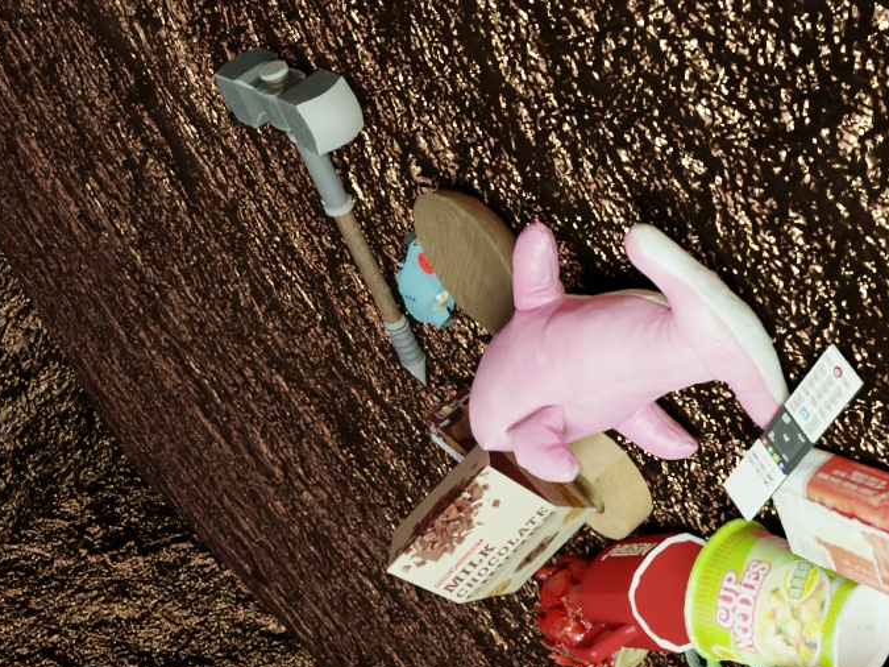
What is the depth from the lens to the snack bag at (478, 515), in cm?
86.0
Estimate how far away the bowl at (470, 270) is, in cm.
85.7
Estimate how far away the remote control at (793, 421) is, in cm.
67.7
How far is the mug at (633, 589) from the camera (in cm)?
93.1
